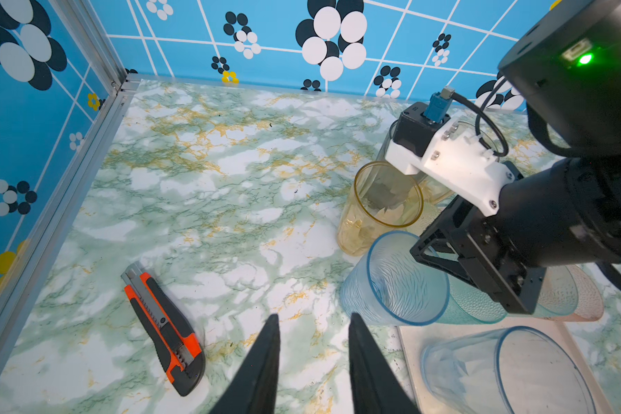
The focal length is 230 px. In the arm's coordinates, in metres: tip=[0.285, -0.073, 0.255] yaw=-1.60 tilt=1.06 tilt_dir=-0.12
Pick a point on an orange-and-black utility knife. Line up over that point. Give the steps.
Orange-and-black utility knife: at (166, 325)
Spot straight below the gripper: (280, 346)
Gap right in the image ≈ -0.137 m
Gap up in the image ≈ 0.021 m
Image right, in the arm's axes = (cos(yaw), sin(yaw)) = (cos(-1.60), sin(-1.60)) = (-0.029, -1.000)
Image up, in the arm's axes = (-sin(yaw), cos(yaw)) = (1.000, -0.029)
Move = gap right · image right + gap up · image up = -0.137 · (-0.029, -1.000) + 0.021 · (1.000, -0.029) = (0.025, 0.136) m
Target = tip + move = (0.285, -0.073) + (0.025, 0.136) = (0.310, 0.063) m
Distance to move = √(0.025² + 0.136²) = 0.138 m
Lined up before the move (within 0.02 m)? 0.138 ≥ 0.02, so no
